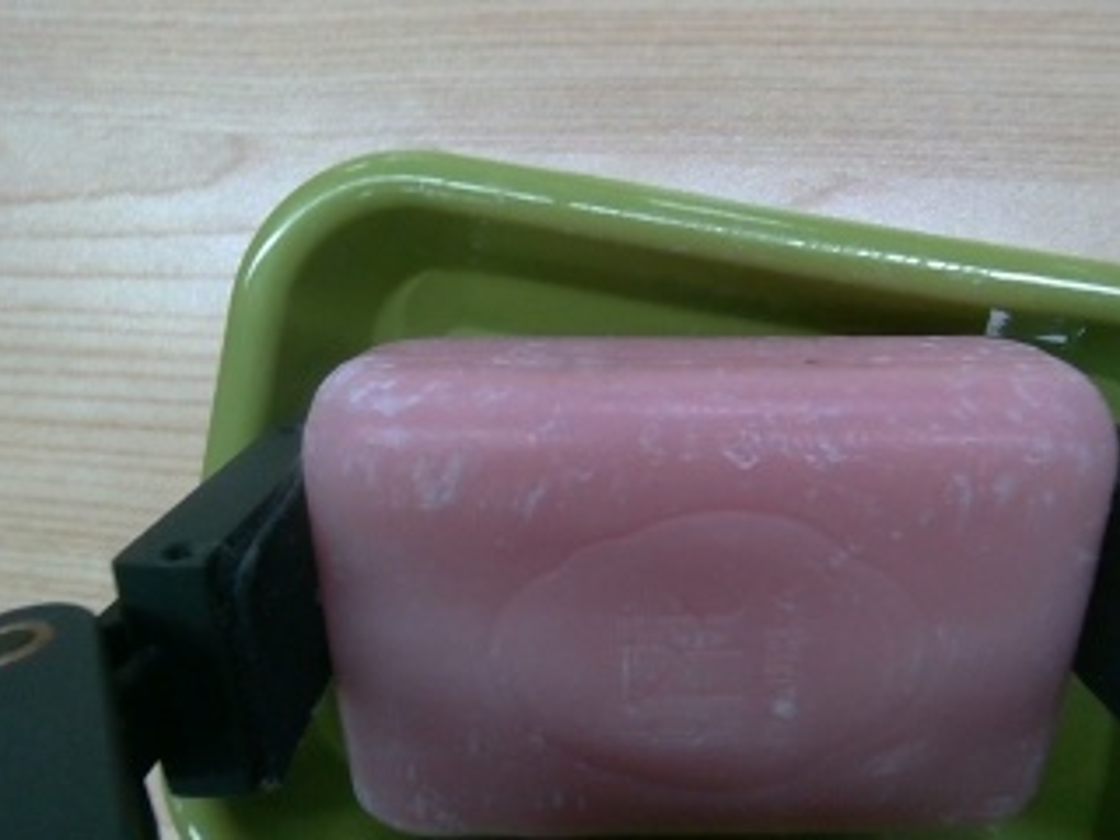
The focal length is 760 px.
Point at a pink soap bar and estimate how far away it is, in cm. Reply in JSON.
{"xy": [708, 558], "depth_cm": 6.6}
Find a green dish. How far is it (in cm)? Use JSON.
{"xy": [414, 246], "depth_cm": 9.7}
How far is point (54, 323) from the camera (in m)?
0.124
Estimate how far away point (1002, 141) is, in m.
0.120
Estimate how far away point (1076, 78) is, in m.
0.120
